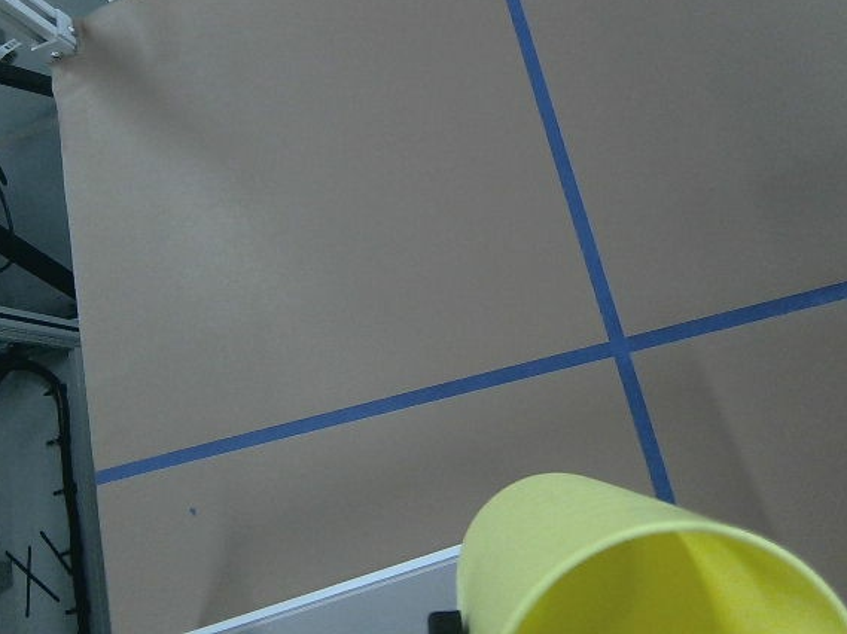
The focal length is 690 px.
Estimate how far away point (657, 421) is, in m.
0.423
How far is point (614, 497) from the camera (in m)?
0.177
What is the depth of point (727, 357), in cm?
41.9
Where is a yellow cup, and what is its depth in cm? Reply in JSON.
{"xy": [566, 552], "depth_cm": 14.8}
